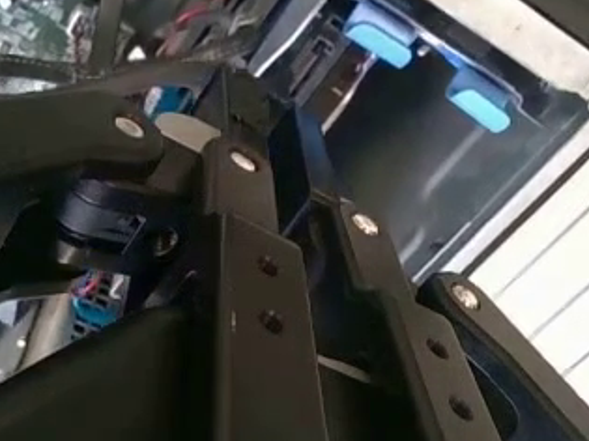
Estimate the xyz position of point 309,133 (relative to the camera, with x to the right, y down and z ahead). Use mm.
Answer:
(3, -17, 146)

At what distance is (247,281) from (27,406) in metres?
0.029

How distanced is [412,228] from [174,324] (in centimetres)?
15.3

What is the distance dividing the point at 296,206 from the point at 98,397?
0.212ft

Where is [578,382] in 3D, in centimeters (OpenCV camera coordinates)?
(17.4, 9.8, 47.9)

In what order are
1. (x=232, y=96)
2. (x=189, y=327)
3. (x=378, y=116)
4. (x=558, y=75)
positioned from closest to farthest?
(x=189, y=327) → (x=232, y=96) → (x=558, y=75) → (x=378, y=116)

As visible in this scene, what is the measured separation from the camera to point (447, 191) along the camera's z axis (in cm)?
22.7

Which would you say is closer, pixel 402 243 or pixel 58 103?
pixel 58 103

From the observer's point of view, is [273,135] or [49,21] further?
[49,21]

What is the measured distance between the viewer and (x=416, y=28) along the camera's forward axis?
17.6 centimetres

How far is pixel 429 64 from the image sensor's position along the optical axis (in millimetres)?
265

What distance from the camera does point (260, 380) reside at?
75mm

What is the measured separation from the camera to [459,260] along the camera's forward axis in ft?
0.663

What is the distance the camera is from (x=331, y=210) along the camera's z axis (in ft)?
0.411

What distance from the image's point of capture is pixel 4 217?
0.298 ft

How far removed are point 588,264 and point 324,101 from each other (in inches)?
11.24

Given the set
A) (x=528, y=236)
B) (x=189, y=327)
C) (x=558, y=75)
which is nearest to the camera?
(x=189, y=327)

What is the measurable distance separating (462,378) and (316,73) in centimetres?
10.7

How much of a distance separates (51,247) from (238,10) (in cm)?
13.9

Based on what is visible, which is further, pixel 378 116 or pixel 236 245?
pixel 378 116

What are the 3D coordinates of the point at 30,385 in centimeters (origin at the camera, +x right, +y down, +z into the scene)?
(-2.5, 1.6, 6.9)

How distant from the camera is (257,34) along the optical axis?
8.06 inches

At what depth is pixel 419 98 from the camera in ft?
0.854
